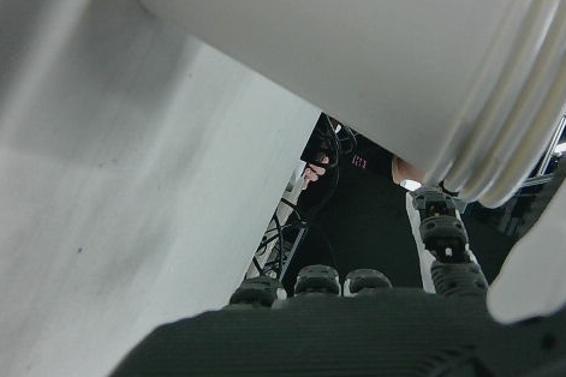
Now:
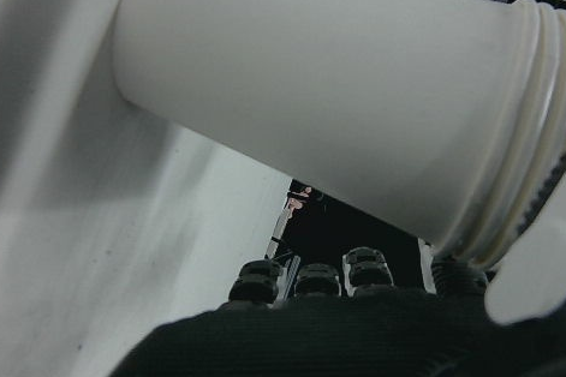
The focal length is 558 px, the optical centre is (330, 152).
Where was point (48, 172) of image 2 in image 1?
[60, 61]
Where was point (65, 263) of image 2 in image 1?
[71, 159]
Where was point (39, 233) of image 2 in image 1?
[47, 121]
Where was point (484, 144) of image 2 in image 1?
[481, 64]
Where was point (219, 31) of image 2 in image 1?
out of view
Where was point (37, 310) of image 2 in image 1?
[41, 199]
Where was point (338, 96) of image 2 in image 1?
[343, 8]
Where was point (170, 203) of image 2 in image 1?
[179, 128]
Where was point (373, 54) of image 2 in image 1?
out of view
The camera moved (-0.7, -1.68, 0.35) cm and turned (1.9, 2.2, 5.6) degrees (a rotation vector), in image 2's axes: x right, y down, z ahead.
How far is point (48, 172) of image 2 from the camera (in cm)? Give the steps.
Same point in image 1: (60, 61)
Lens distortion: small
Without the rotation = (60, 61) rotated by (-1.9, -2.2, -5.6) degrees = (27, 106)
Parallax in y = 106 - 172 = -66 px
Pixels from centre = 106 - 152 = -46 px
Depth = (focal length × move down - pixels from centre × move ahead) / parallax = (558 × (-1.68) - (-46) × 0.35) / (-66) = (-937.44 - (-16.1)) / (-66) = -921.34 / (-66) = 14.0 cm
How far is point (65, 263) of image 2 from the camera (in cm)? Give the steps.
Same point in image 1: (71, 159)
Lens distortion: small
Without the rotation = (71, 159) rotated by (-1.9, -2.2, -5.6) degrees = (47, 205)
Parallax in y = 205 - 263 = -58 px
Pixels from centre = 205 - 152 = 53 px
Depth = (focal length × move down - pixels from centre × move ahead) / parallax = (558 × (-1.68) - 53 × 0.35) / (-58) = (-937.44 - 18.55) / (-58) = -955.99 / (-58) = 16.5 cm
